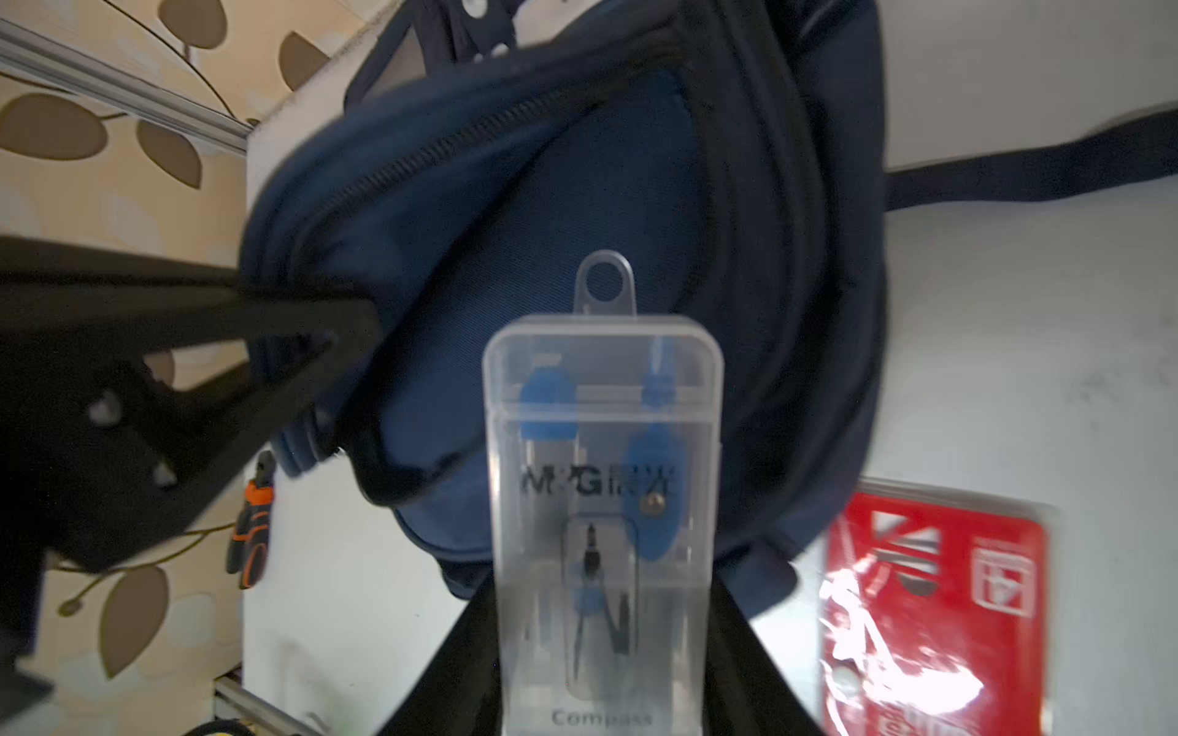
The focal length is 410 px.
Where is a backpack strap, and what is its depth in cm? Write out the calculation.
Position in the image: (1020, 180)
Opposite edges: (1030, 149), (1042, 201)
Size in the image = sqrt((1042 - 1030)^2 + (201 - 149)^2) = 53 px
Actual size: about 2.2 cm
Distance = focal length * actual size / size in the image = 410 * 2.2 / 53 = 17.0 cm
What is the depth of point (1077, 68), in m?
0.174
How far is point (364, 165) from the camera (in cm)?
11.4
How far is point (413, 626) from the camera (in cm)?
35.5
